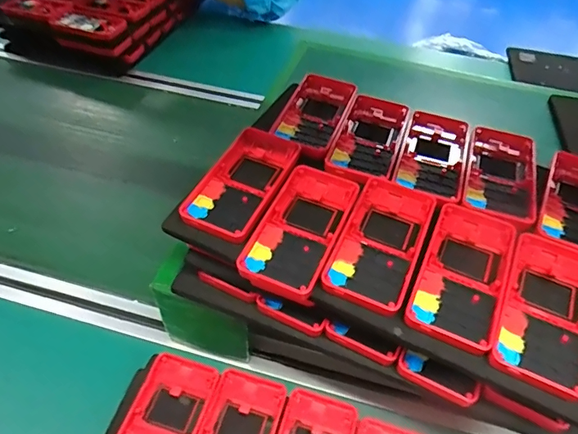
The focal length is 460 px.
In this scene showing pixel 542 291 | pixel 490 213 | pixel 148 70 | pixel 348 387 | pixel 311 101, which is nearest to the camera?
pixel 542 291

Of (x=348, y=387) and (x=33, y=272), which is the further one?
(x=33, y=272)

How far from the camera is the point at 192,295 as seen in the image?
411 millimetres

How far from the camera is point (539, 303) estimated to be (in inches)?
14.14

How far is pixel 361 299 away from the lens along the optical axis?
34.1 cm

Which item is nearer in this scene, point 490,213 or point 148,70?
point 490,213

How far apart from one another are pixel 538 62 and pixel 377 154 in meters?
0.736

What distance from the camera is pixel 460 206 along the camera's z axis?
0.401 meters

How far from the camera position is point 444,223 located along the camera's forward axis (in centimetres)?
38.8

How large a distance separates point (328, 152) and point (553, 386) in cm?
26.0

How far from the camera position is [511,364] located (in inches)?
12.18

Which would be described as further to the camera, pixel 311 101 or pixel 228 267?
pixel 311 101

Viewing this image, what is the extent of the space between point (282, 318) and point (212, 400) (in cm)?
9.9

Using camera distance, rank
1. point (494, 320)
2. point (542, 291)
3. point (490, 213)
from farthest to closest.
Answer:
1. point (490, 213)
2. point (542, 291)
3. point (494, 320)

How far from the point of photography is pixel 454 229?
1.278ft

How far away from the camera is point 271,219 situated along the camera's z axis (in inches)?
15.19

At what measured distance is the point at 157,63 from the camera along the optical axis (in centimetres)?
96.3

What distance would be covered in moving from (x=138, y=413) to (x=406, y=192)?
0.305 meters

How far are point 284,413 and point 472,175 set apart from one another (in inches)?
10.89

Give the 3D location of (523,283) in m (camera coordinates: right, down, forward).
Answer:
(0.184, 0.052, 0.362)

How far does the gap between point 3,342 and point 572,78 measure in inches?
41.90

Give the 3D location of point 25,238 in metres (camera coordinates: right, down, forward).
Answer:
(-0.362, 0.030, 0.634)

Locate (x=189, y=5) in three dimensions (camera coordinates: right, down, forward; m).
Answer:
(-0.232, -0.494, 1.078)
